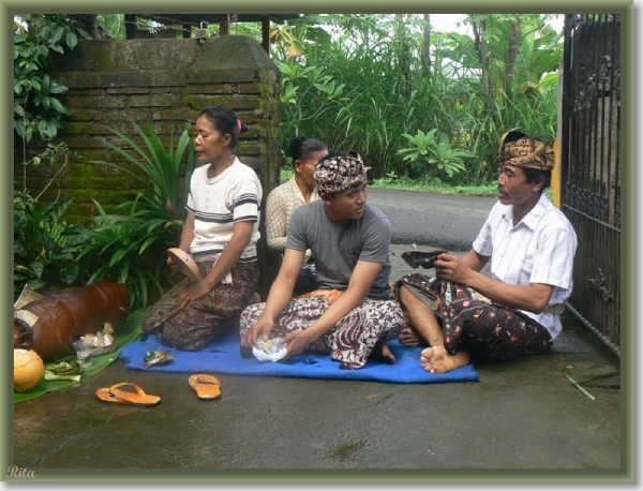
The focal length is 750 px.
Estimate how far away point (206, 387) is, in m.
3.88
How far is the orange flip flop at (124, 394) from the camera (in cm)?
373.6
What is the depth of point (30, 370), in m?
3.84
